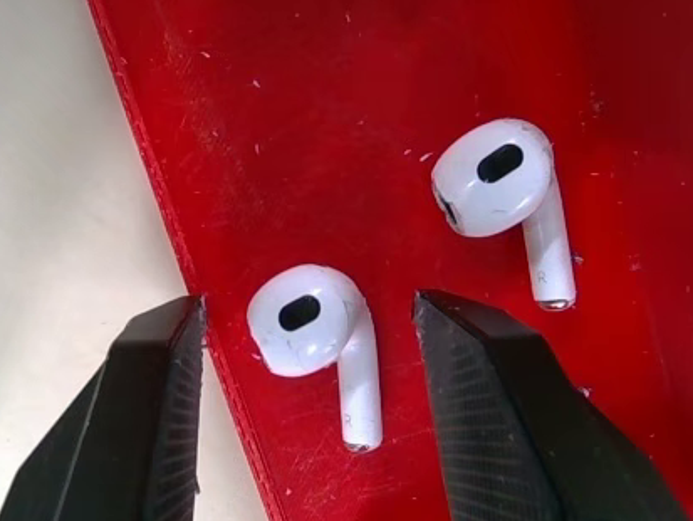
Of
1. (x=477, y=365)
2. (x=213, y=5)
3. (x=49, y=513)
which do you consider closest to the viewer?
(x=49, y=513)

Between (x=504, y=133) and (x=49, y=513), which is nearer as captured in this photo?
(x=49, y=513)

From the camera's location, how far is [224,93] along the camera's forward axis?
0.363 feet

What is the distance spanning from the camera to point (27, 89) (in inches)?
4.36

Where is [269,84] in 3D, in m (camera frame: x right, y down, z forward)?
(-0.013, -0.030, 0.112)

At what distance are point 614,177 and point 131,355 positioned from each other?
0.307 feet

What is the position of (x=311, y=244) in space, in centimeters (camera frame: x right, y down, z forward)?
(-0.7, -0.3, 11.8)

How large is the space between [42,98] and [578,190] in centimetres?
9.7

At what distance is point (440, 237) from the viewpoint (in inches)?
4.83

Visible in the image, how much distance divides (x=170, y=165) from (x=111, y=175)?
0.45 inches

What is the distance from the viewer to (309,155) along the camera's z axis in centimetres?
11.6

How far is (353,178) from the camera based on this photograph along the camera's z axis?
4.65 inches

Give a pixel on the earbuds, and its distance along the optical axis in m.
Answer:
(312, 328), 0.115 m

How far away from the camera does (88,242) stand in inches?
4.57

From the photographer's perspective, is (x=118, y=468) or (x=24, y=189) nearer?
(x=118, y=468)

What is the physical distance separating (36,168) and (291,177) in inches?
1.77

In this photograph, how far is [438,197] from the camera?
12.1 cm

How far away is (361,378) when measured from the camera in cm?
12.6
